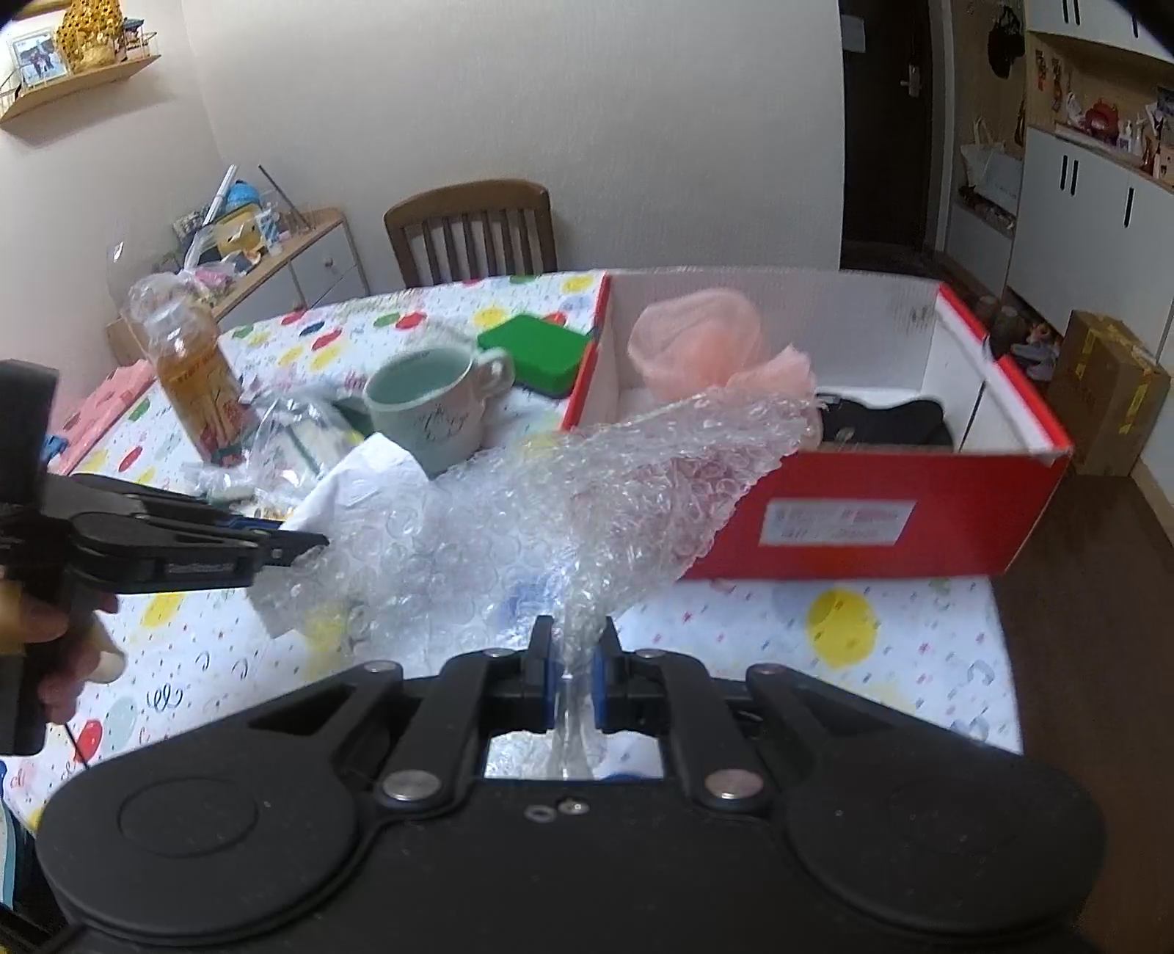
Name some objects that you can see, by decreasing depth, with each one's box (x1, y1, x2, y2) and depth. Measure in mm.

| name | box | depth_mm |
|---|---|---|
| wooden chair | [384, 180, 558, 288] | 1212 |
| brown cardboard box | [106, 316, 145, 366] | 798 |
| green box | [477, 313, 591, 399] | 446 |
| clear plastic bag | [243, 388, 362, 514] | 423 |
| clear plastic bag | [181, 463, 255, 507] | 365 |
| light green mug | [364, 346, 514, 477] | 353 |
| black fabric item | [820, 396, 954, 448] | 332 |
| clear plastic bag | [628, 288, 815, 402] | 320 |
| pink cloth | [728, 345, 816, 401] | 296 |
| red cardboard box | [564, 269, 1073, 579] | 244 |

